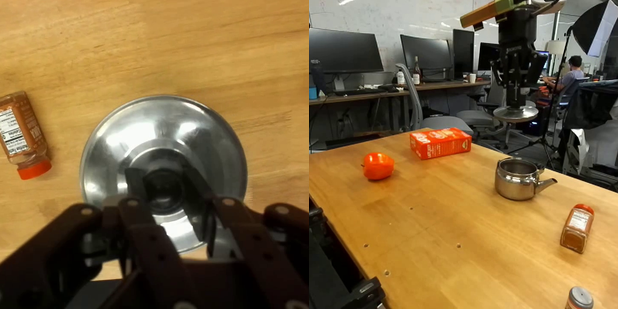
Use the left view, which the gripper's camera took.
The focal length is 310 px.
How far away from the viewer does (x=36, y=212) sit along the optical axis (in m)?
0.447

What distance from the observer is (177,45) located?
0.378 metres

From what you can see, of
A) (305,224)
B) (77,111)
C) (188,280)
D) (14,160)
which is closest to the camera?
(188,280)

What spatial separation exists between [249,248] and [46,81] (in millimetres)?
355

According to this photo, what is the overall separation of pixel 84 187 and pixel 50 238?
87 mm

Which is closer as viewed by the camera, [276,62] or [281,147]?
[276,62]

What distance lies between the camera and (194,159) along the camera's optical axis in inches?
7.18

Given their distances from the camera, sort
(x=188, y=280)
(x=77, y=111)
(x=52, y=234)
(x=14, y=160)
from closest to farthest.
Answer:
(x=188, y=280)
(x=52, y=234)
(x=14, y=160)
(x=77, y=111)

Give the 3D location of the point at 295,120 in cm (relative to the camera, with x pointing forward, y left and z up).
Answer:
(40.9, -16.8, 4.1)

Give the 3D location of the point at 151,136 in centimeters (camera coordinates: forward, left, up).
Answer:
(17.9, 0.2, 1.0)

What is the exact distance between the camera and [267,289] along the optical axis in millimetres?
81

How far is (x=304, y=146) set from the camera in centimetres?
41.9

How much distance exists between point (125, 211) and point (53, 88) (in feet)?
1.028

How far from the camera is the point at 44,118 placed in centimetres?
40.3

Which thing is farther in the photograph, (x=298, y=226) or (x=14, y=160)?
(x=14, y=160)

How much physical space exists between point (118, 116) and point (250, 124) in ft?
0.884

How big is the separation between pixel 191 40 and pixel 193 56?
0.060ft

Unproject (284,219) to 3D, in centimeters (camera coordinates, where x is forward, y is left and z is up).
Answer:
(12.5, -4.8, -2.4)

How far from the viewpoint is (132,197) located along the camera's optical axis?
0.131 metres

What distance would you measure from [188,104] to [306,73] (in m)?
0.271

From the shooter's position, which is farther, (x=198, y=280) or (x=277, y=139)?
(x=277, y=139)

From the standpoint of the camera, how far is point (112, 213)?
0.125 meters

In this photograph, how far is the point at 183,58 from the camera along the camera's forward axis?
0.383 m
